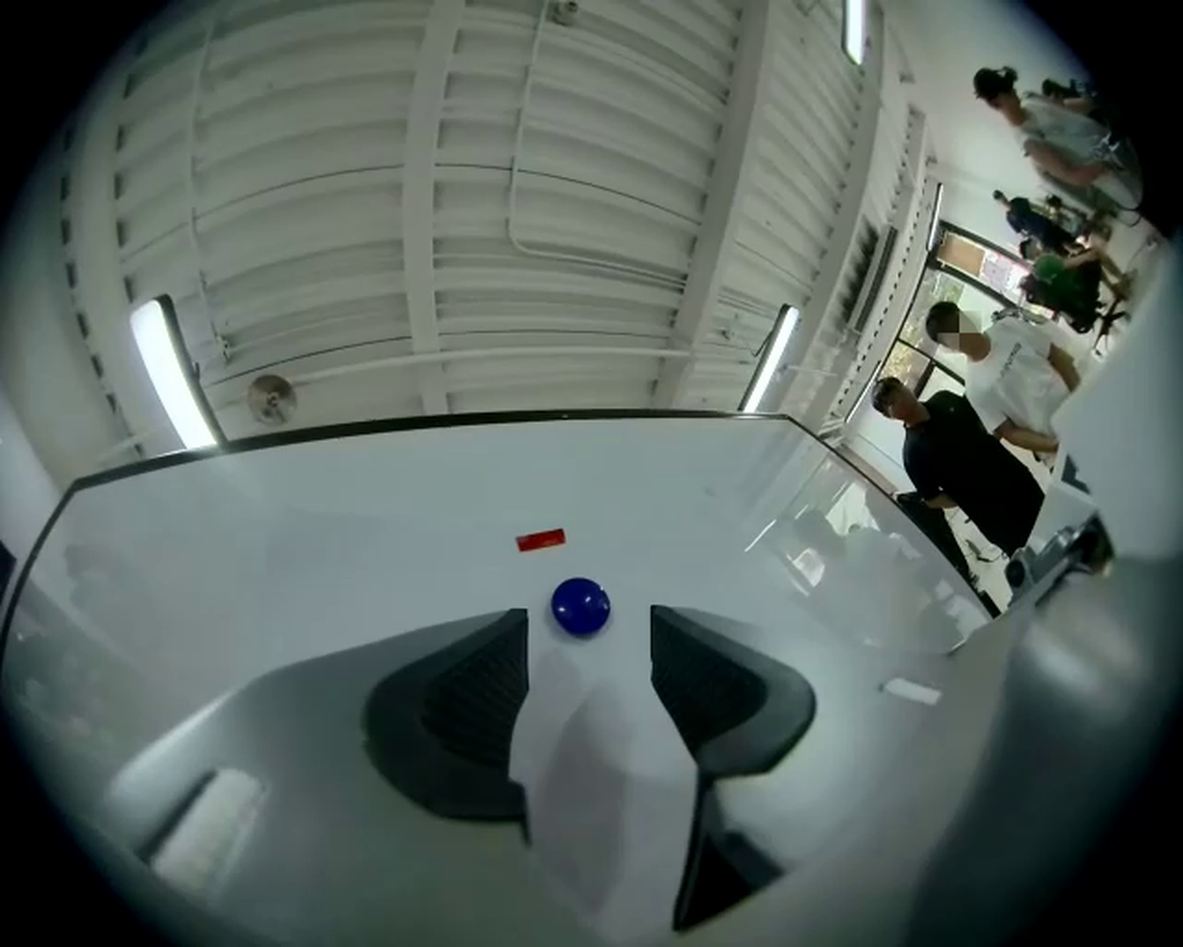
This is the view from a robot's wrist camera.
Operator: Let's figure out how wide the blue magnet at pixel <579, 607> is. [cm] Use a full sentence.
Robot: The blue magnet at pixel <579, 607> measures 2.8 cm across.
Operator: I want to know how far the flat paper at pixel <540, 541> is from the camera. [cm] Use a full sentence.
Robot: The flat paper at pixel <540, 541> appears at a camera distance of 15.2 cm.
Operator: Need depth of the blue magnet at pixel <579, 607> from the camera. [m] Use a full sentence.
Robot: The z-distance from the camera to the blue magnet at pixel <579, 607> is 0.118 m.
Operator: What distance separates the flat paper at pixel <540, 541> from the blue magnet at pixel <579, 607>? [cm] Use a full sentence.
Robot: The flat paper at pixel <540, 541> and the blue magnet at pixel <579, 607> sit about 4.7 cm from each other.
